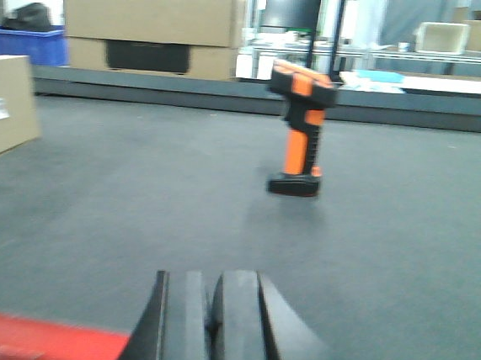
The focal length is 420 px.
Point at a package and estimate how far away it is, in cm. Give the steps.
Position in the image: (179, 60)
Edge pixels: (70, 52), (235, 65)
Size in the image = sqrt((235 - 70)^2 + (65 - 52)^2) = 166 px
Real size: about 47.5 cm
Distance = focal length * real size / size in the image = 420 * 47.5 / 166 = 120.2 cm
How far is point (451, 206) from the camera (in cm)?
58.9
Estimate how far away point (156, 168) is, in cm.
68.1
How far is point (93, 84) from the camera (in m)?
1.167
